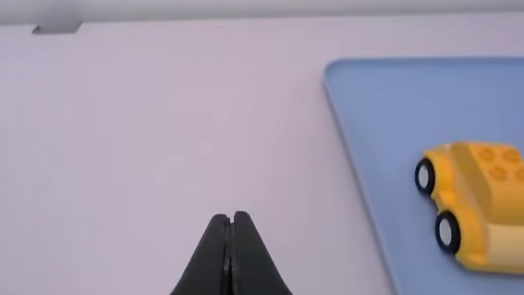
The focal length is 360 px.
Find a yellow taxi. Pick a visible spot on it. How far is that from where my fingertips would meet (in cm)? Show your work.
Where the fingertips would meet: pixel (232, 233), depth ≈ 9.5 cm
Yellow taxi: pixel (486, 198), depth ≈ 22.8 cm
Forward = object depth - fingertip depth = 22.8 - 9.5 = 13.3 cm
Right of the fingertips ≈ 16.3 cm
Down from the fingertips ≈ 2.7 cm
Distance = √(forward² + right² + down²) = √(13.3² + 16.3² + 2.7²) = 21.2 cm
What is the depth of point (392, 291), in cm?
23.4
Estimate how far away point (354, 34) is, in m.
0.496
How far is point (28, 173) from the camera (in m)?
0.316
